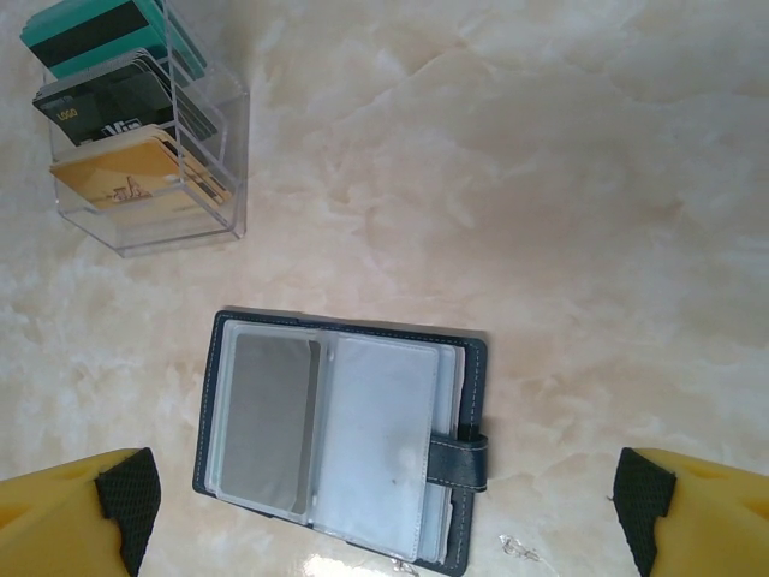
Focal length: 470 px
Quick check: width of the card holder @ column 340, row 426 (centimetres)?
My estimate is 10.0 cm.

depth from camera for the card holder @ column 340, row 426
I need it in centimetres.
Approximately 22.8 cm.

